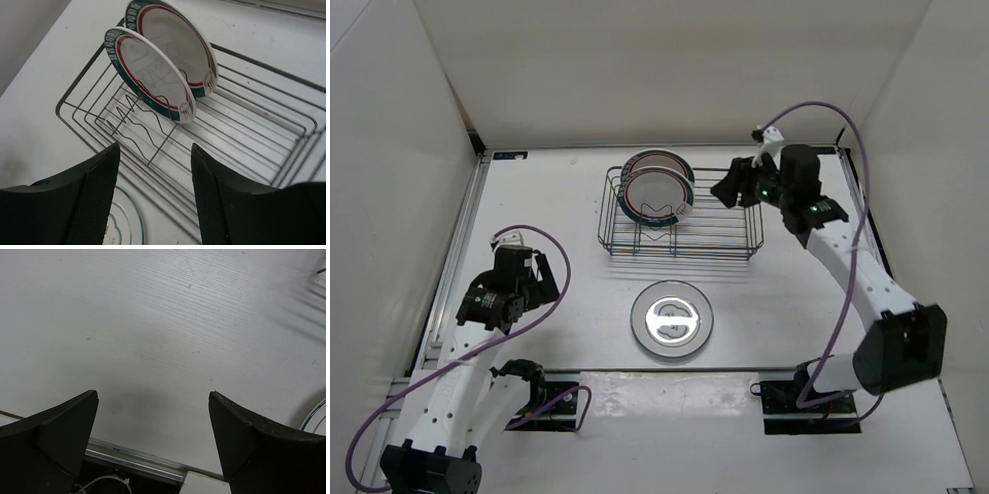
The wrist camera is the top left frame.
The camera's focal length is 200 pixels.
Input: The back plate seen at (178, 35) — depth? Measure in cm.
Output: Approximately 32.0cm.
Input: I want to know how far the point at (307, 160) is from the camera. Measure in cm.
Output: It's about 32.6cm away.
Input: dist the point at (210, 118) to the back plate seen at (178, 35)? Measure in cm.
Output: They're about 16.8cm apart.
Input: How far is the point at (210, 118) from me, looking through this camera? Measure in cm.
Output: Its depth is about 39.9cm.
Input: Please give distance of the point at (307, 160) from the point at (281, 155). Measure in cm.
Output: Best guess: 3.9cm.
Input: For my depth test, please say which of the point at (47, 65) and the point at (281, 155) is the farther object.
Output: The farther one is the point at (47, 65).
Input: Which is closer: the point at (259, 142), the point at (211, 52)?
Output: That would be the point at (211, 52).
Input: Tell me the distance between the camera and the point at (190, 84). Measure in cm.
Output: The depth is 38.1cm.
